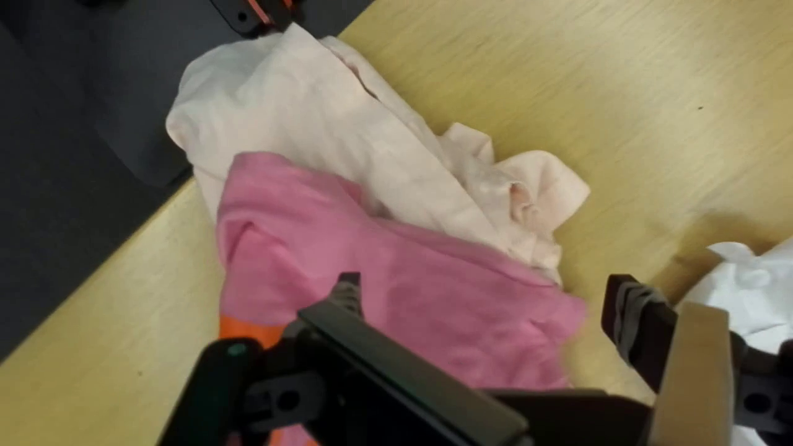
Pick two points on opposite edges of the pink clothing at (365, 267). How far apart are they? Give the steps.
Physical size: about 18.4 cm
Edge pixels: (217, 225), (577, 328)
Apparent size = sqrt((577 - 217)^2 + (328 - 225)^2) = 374 px
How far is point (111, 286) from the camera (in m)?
0.261
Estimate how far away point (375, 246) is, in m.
0.186
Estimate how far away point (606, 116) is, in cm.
25.0
